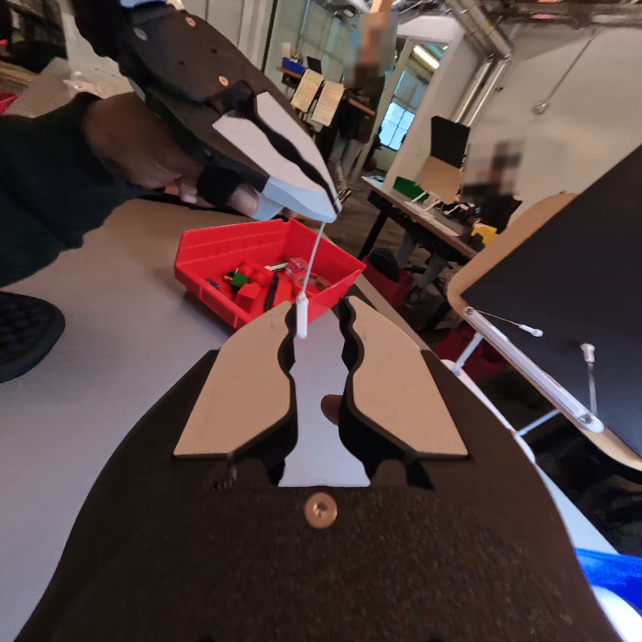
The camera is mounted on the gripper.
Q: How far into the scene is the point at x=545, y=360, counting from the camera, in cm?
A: 36.4 cm
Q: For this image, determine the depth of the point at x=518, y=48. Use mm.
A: 3806 mm
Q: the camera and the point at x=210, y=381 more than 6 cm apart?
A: yep
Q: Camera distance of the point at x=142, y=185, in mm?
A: 206 mm
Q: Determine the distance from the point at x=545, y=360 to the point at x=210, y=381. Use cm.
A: 44.1 cm
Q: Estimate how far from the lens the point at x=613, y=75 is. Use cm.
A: 311.0 cm
